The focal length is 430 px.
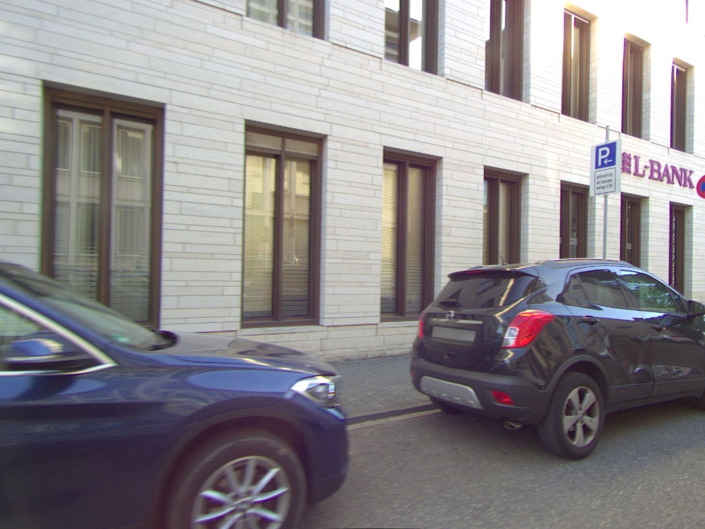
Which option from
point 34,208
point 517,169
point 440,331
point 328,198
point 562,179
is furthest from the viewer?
point 562,179

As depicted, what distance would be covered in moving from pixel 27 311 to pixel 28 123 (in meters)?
4.56

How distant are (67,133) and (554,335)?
6.40 metres

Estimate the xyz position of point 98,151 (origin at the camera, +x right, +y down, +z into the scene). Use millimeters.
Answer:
(-3375, -1442, 6019)

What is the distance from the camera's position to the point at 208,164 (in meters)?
6.28

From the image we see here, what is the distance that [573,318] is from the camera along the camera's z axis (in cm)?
358

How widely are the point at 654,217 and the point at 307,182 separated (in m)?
10.2

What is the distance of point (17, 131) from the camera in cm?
531

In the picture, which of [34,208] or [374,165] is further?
[374,165]

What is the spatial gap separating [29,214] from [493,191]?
7.97 meters

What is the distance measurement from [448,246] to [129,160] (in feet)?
18.0

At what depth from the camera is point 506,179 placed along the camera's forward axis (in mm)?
9556

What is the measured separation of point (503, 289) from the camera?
11.9 ft

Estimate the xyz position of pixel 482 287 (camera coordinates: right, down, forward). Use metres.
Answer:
(1.19, 0.20, 3.89)

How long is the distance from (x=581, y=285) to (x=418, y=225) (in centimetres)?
483

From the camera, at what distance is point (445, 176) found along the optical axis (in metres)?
8.25

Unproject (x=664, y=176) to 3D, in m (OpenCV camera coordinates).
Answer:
(8.93, -2.42, 11.94)

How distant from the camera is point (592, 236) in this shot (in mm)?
10440

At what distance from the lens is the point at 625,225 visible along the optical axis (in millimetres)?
11941

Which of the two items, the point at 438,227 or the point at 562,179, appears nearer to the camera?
the point at 438,227

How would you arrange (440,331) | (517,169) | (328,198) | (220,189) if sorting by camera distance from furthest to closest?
1. (517,169)
2. (328,198)
3. (220,189)
4. (440,331)

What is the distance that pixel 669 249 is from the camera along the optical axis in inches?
498
